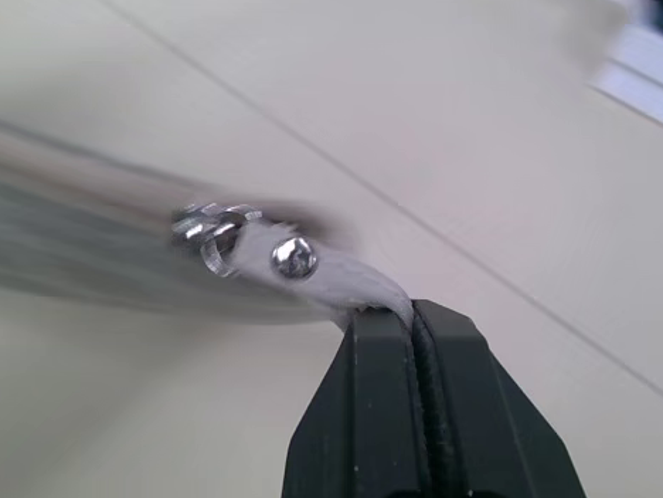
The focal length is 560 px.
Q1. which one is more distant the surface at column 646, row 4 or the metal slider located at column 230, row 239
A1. surface at column 646, row 4

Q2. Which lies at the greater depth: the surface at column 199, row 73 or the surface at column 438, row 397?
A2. surface at column 199, row 73

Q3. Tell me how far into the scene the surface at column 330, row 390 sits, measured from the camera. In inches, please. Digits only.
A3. 2.8

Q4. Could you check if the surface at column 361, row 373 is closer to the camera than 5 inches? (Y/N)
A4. Y

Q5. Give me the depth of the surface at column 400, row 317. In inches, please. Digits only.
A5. 3.4

